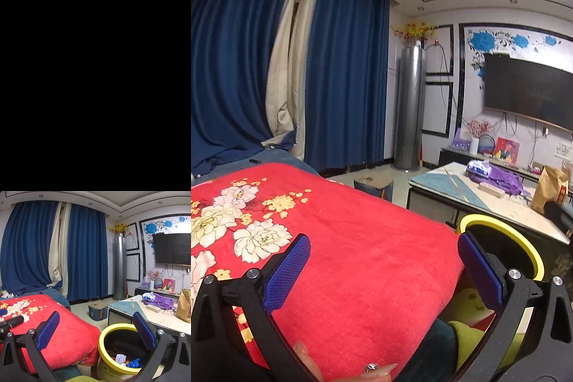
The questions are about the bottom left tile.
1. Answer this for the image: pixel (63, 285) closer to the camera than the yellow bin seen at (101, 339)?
no
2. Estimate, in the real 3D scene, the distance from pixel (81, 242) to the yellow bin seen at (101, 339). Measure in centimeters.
212.6 cm
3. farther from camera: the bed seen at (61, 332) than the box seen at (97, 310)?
no
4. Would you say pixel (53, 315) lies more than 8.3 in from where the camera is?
no
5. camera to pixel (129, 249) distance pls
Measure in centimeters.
235.0 cm
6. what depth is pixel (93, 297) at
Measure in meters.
2.360 m
